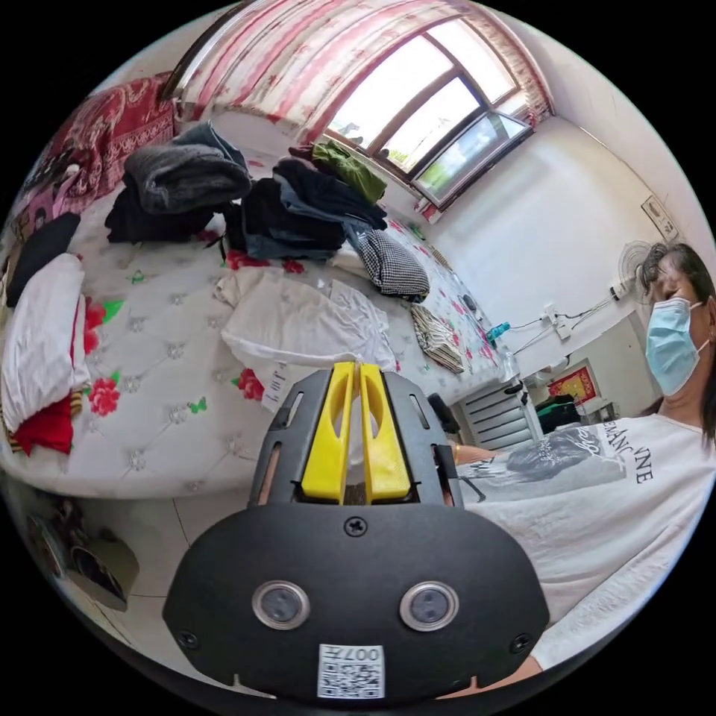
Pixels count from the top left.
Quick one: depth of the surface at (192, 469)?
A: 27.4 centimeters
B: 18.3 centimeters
A: 27.4 centimeters
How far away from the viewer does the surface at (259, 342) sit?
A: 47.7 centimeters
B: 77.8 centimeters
A: 47.7 centimeters
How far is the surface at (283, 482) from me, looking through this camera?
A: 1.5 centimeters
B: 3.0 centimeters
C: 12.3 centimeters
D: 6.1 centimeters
D: 6.1 centimeters
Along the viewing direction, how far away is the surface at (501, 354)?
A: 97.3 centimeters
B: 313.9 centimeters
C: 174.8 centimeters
C: 174.8 centimeters
